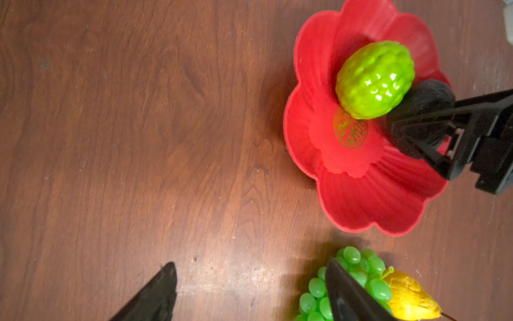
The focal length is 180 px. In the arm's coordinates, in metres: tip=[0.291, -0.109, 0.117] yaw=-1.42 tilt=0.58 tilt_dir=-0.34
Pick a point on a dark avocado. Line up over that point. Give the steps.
Dark avocado: pixel (427, 97)
Where the gripper would land: (221, 219)
Error right in the image: about 0.220 m
Error up in the image: about 0.123 m
Image right, in the arm's axes = (cos(yaw), sin(yaw)) = (cos(-1.42), sin(-1.42)) = (0.150, -0.989)
Image up, in the arm's axes = (-sin(yaw), cos(yaw)) = (0.989, 0.150)
Move = error right * image right + error up * image up = 0.220 * (0.150, -0.989) + 0.123 * (0.989, 0.150) = (0.155, -0.199) m
New position = tip + move = (0.291, -0.109) + (0.155, -0.199) = (0.446, -0.308) m
Length of the move = sqrt(0.155^2 + (-0.199)^2) = 0.252 m
Lined up before the move (within 0.02 m)? 0.252 >= 0.02, so no
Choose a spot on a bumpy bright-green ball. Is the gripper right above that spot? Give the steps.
Bumpy bright-green ball: pixel (374, 80)
Where the gripper would land: (221, 219)
Error right in the image: about 0.148 m
Error up in the image: about 0.133 m
Image right, in the arm's axes = (cos(yaw), sin(yaw)) = (cos(-1.42), sin(-1.42)) = (0.150, -0.989)
Image up, in the arm's axes = (-sin(yaw), cos(yaw)) = (0.989, 0.150)
Move = error right * image right + error up * image up = 0.148 * (0.150, -0.989) + 0.133 * (0.989, 0.150) = (0.154, -0.126) m
New position = tip + move = (0.291, -0.109) + (0.154, -0.126) = (0.445, -0.235) m
Length of the move = sqrt(0.154^2 + (-0.126)^2) = 0.199 m
Lined up (within 0.02 m)? 0.199 >= 0.02, so no
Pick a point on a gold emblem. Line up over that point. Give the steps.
Gold emblem: pixel (351, 131)
Where the gripper would land: (221, 219)
Error right in the image: about 0.173 m
Error up in the image: about 0.097 m
Image right, in the arm's axes = (cos(yaw), sin(yaw)) = (cos(-1.42), sin(-1.42)) = (0.150, -0.989)
Image up, in the arm's axes = (-sin(yaw), cos(yaw)) = (0.989, 0.150)
Move = error right * image right + error up * image up = 0.173 * (0.150, -0.989) + 0.097 * (0.989, 0.150) = (0.122, -0.157) m
New position = tip + move = (0.291, -0.109) + (0.122, -0.157) = (0.413, -0.266) m
Length of the move = sqrt(0.122^2 + (-0.157)^2) = 0.199 m
Lined up before the move (within 0.02 m)? 0.199 >= 0.02, so no
